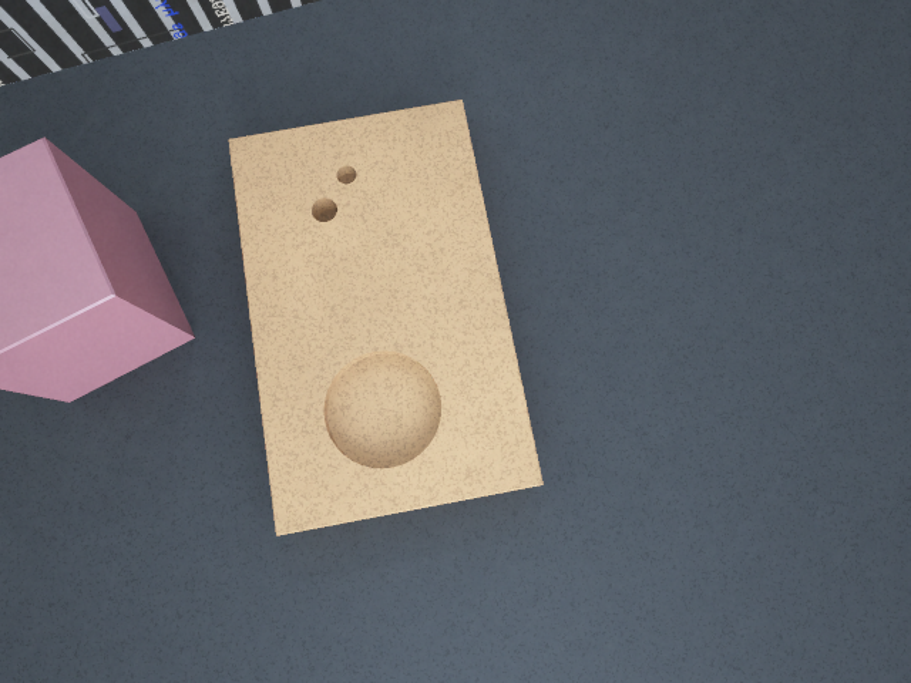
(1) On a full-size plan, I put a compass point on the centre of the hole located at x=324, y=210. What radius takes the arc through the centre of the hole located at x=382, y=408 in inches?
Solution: 3 in
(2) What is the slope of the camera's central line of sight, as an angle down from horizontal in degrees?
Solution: 78°
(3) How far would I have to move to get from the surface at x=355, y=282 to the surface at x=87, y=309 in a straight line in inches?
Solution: 4 in
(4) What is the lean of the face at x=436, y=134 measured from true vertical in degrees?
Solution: 90°
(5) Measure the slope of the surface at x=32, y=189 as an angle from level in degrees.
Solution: 0°
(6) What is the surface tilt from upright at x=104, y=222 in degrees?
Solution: 0°
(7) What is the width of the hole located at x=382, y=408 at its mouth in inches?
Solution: 2 in
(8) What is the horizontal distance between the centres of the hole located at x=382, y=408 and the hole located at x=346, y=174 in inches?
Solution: 4 in
